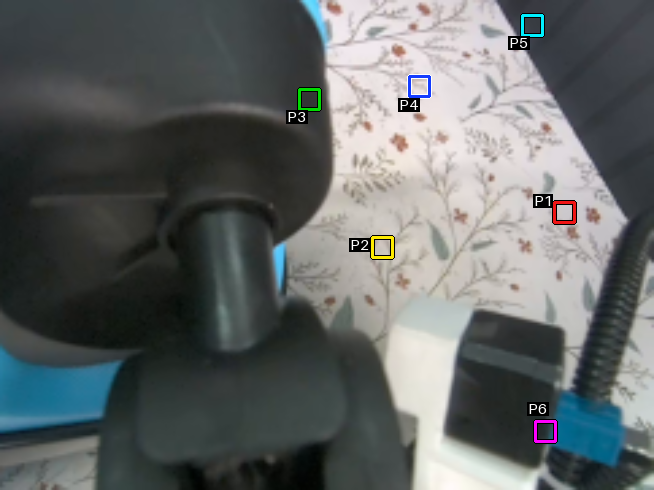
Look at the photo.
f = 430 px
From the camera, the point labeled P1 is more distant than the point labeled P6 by 320 millimetres.
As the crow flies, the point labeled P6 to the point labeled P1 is 363 millimetres.
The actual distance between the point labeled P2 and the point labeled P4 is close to 174 millimetres.
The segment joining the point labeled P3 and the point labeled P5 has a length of 624 millimetres.
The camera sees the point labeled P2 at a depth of 345 millimetres.
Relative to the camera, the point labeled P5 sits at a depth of 592 millimetres.
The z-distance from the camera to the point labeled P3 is 67 millimetres.
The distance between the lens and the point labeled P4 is 436 millimetres.
